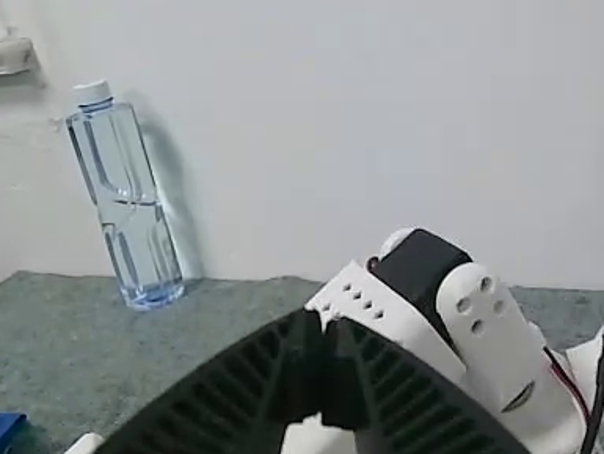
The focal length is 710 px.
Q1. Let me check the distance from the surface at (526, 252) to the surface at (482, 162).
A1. I'd say 9 centimetres.

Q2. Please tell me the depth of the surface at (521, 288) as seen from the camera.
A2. Depth: 63 centimetres.

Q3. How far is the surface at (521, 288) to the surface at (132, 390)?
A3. About 35 centimetres, straight-line.

